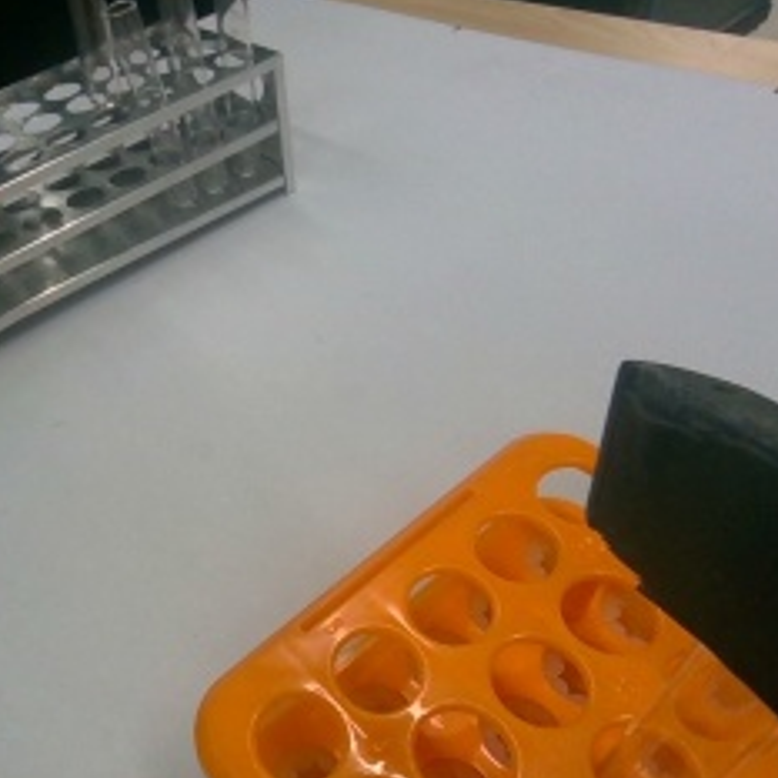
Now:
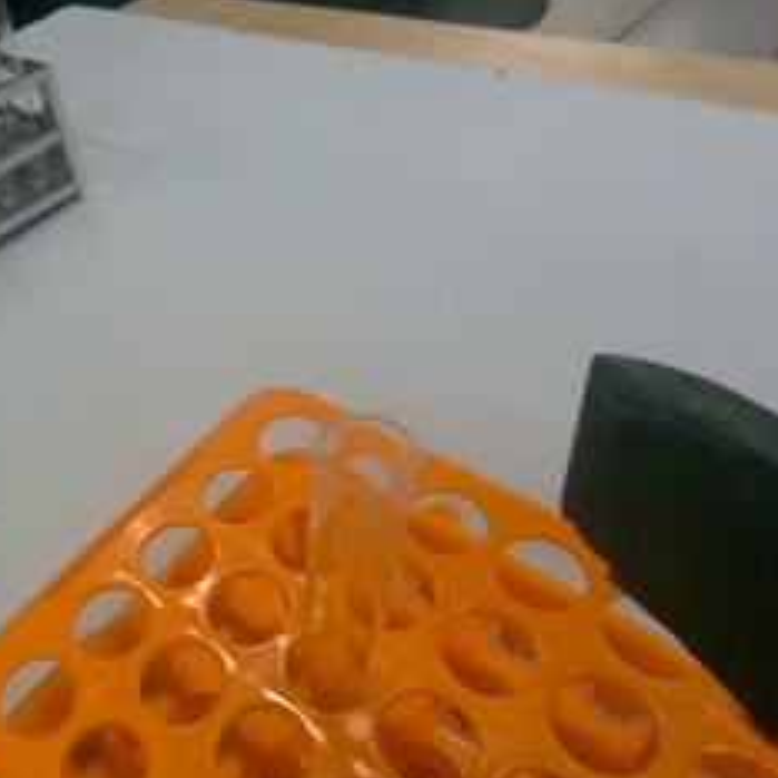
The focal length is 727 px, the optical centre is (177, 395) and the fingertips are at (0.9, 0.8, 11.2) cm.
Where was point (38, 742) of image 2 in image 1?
out of view
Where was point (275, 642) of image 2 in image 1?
[572, 729]
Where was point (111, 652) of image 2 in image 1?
[377, 706]
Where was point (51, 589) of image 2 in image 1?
[306, 622]
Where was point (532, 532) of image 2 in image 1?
out of view
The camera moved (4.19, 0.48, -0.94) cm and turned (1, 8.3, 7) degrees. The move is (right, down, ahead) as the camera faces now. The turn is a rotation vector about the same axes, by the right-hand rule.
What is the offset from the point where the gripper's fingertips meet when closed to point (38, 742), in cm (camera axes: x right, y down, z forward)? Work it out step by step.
Same point in image 1: out of view, so can't triangulate
Depth ~ 14.9 cm
Right of the camera = (x - centre x) * depth / focal length = (38 - 177) * 14.9 / 727 = -2.8 cm
Down from the camera = (y - centre y) * depth / focal length = (742 - 395) * 14.9 / 727 = 7.1 cm
Offset = (right, down, depth) - fingertips = (-2.8, 7.1, 14.9) - (0.9, 0.8, 11.2) = (-3.7, 6.3, 3.7) cm
Is that point where the fingertips would close? no
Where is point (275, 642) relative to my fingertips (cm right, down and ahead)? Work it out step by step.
Same point in image 1: (572, 729)
Lens distortion: small
Corrected for the turn = (572, 729) rotated by (-1, -8.3, -7) degrees = (482, 680)
Disparity in x = 482 - 275 = 207 px
Pixels from centre = 482 - 177 = 305 px
Depth = (focal length * move right - pixels from centre * move ahead) / disparity = (727 * 4.19 - 305 * (-0.94)) / 207 = (3046.13 - (-286.7)) / 207 = 3332.83 / 207 = 16.1 cm
Right of the camera = (x - centre x) * depth / focal length = (275 - 177) * 16.1 / 727 = 2.2 cm
Down from the camera = (y - centre y) * depth / focal length = (642 - 395) * 16.1 / 727 = 5.5 cm
Offset = (right, down, depth) - fingertips = (2.2, 5.5, 16.1) - (0.9, 0.8, 11.2) = (1.3, 4.7, 4.9) cm
Is that point where the fingertips would close? no
